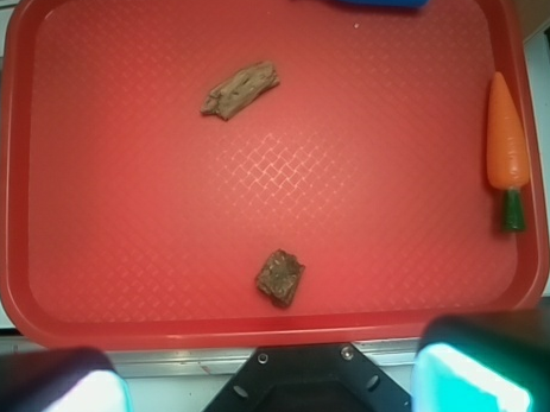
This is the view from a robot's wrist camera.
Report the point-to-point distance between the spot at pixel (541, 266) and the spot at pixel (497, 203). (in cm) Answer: Approximately 5.6 cm.
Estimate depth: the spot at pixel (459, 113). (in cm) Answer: Approximately 31.1 cm.
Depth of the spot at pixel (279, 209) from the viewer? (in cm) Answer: Approximately 29.4 cm.
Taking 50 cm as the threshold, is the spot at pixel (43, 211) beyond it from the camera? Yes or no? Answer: No.
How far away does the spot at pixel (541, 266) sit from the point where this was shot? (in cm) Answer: Approximately 27.6 cm.
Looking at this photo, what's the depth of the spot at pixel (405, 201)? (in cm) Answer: Approximately 29.7 cm.
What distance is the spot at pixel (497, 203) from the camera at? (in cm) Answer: Approximately 29.8 cm.
